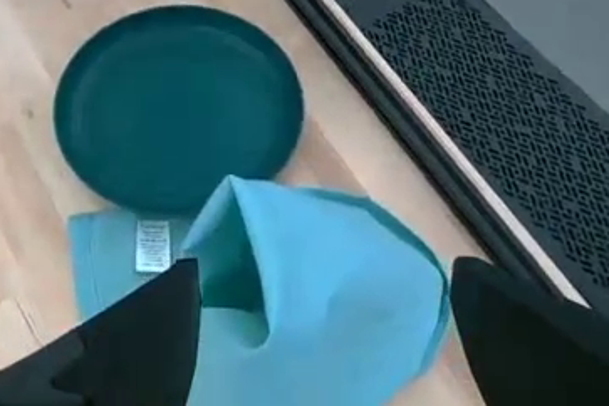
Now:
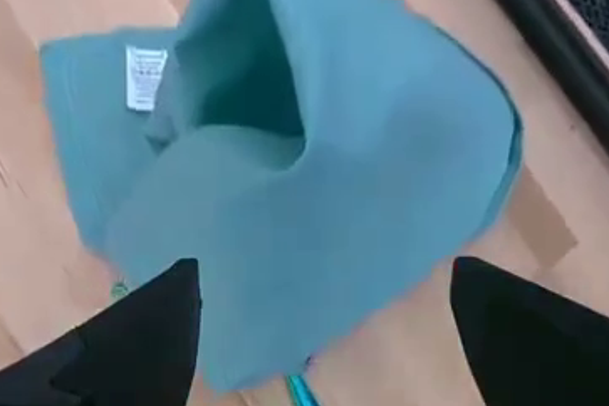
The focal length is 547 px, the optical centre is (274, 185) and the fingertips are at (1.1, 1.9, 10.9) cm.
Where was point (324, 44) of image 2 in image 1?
[286, 260]
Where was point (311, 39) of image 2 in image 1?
[275, 259]
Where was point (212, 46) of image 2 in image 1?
[206, 251]
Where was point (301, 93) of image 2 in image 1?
[267, 295]
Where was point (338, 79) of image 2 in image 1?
[292, 281]
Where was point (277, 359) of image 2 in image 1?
out of view
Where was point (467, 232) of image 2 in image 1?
[407, 374]
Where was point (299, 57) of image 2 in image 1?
[266, 272]
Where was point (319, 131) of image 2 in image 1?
[280, 321]
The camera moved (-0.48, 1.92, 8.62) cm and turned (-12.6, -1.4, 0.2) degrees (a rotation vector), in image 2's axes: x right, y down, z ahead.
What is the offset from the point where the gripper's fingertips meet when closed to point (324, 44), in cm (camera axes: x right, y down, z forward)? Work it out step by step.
Match in image 1: (286, 260)
Lens distortion: small
Corrected for the turn = (286, 260) rotated by (12.6, 1.4, -0.2) degrees = (299, 139)
Parallax in y = 139 - 44 = 95 px
Pixels from centre = 139 - 185 = -46 px
Depth = (focal length * move down - pixels from centre * move ahead) / parallax = (547 * 1.92 - (-46) * 8.62) / 95 = (1050.24 - (-396.52)) / 95 = 1446.76 / 95 = 15.2 cm
Right of the camera = (x - centre x) * depth / focal length = (324 - 274) * 15.2 / 547 = 1.4 cm
Down from the camera = (y - centre y) * depth / focal length = (44 - 185) * 15.2 / 547 = -3.9 cm
From the fingertips = (right, down, depth) - fingertips = (1.4, -3.9, 15.2) - (1.1, 1.9, 10.9) = (0.3, -5.8, 4.3) cm
If I closed now, would that point be between the fingertips? no
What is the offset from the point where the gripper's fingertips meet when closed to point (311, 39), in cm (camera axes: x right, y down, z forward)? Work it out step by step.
Match in image 1: (275, 259)
Lens distortion: small
Corrected for the turn = (275, 259) rotated by (12.6, 1.4, -0.2) degrees = (288, 138)
Parallax in y = 138 - 39 = 99 px
Pixels from centre = 138 - 185 = -47 px
Depth = (focal length * move down - pixels from centre * move ahead) / parallax = (547 * 1.92 - (-47) * 8.62) / 99 = (1050.24 - (-405.14)) / 99 = 1455.38 / 99 = 14.7 cm
Right of the camera = (x - centre x) * depth / focal length = (311 - 274) * 14.7 / 547 = 1.0 cm
Down from the camera = (y - centre y) * depth / focal length = (39 - 185) * 14.7 / 547 = -3.9 cm
From the fingertips = (right, down, depth) - fingertips = (1.0, -3.9, 14.7) - (1.1, 1.9, 10.9) = (-0.1, -5.8, 3.8) cm
If I closed now, would that point be between the fingertips? no
